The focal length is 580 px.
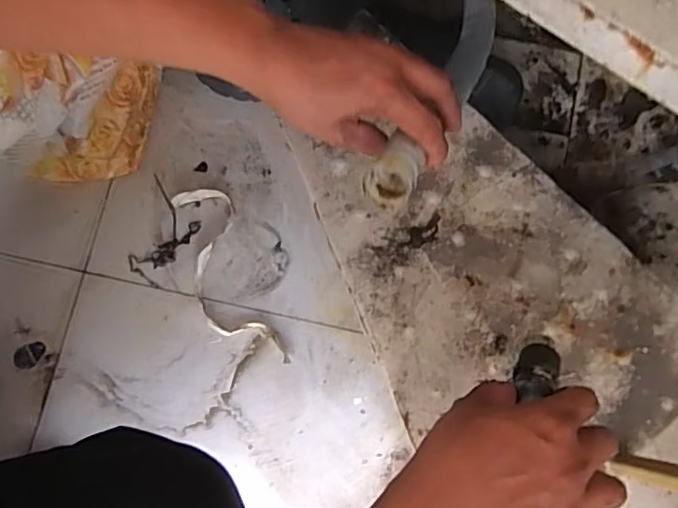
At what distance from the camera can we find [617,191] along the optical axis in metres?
0.647

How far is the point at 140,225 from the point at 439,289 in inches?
13.22

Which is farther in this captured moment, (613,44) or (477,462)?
(613,44)

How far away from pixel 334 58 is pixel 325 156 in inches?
6.45

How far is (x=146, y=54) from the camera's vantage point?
340 mm

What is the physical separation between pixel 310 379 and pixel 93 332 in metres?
0.237

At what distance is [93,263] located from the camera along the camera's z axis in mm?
631

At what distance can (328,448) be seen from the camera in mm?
597

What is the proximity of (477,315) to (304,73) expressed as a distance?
258 mm

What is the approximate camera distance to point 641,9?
326mm

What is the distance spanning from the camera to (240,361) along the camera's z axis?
23.96 inches

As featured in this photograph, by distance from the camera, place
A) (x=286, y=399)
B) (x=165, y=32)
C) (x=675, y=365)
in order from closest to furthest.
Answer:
1. (x=165, y=32)
2. (x=675, y=365)
3. (x=286, y=399)

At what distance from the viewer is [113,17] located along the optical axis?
31.7cm

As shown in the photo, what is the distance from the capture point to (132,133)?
0.622 m

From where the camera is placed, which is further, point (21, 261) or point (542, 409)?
point (21, 261)

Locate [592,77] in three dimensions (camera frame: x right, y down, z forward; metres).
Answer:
(0.293, -0.204, 0.679)

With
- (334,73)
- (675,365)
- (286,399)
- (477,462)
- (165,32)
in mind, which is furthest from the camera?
(286,399)

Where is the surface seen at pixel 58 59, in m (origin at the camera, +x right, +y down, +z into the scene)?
(-0.199, -0.137, 0.417)

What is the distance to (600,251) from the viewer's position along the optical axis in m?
0.516

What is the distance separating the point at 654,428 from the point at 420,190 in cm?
28.4

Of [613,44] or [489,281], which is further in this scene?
[489,281]

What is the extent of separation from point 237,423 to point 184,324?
0.388ft

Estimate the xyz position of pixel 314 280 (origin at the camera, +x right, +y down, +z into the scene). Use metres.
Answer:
(-0.027, 0.030, 0.627)
